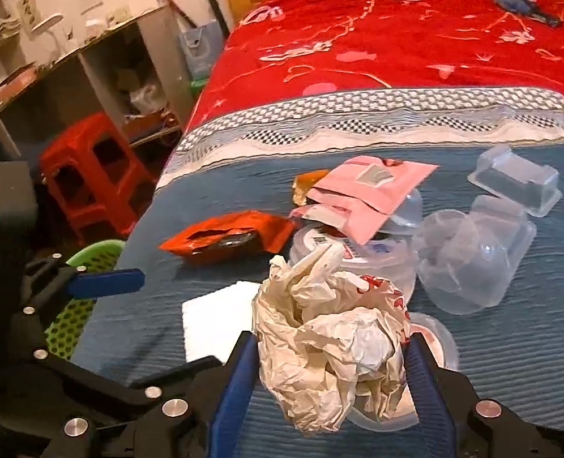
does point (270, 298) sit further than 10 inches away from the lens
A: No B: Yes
A
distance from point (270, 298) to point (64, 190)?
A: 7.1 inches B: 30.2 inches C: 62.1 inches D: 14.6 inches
C
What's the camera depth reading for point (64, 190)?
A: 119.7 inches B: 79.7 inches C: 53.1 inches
C
